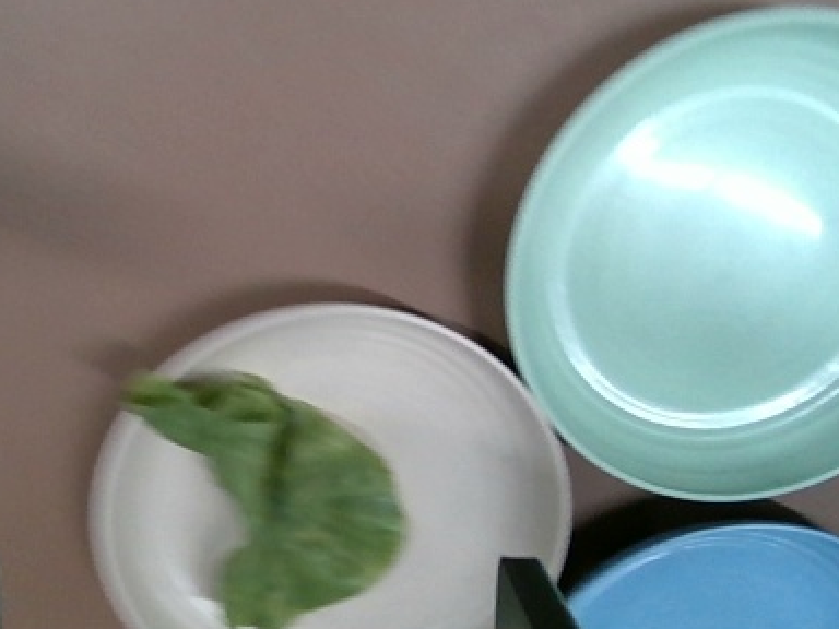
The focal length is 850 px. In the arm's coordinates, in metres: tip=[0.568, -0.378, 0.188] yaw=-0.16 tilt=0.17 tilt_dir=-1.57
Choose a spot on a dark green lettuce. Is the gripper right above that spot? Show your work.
Dark green lettuce: pixel (311, 488)
Spot straight below the gripper: (262, 326)
Gap right in the picture ≈ 0.018 m
Gap up in the picture ≈ -0.072 m
Picture right, in the arm's axes = (cos(yaw), sin(yaw)) = (cos(-0.16), sin(-0.16)) = (0.987, -0.159)
Picture up, in the arm's axes = (-sin(yaw), cos(yaw)) = (0.159, 0.987)
Move = gap right × picture right + gap up × picture up = 0.018 × (0.987, -0.159) + (-0.072) × (0.159, 0.987) = (0.006, -0.074) m
New position = tip + move = (0.568, -0.378) + (0.006, -0.074) = (0.574, -0.452) m
Distance to move = √(0.006² + (-0.074)²) = 0.074 m
Lined up (within 0.02 m)? 0.074 ≥ 0.02, so no
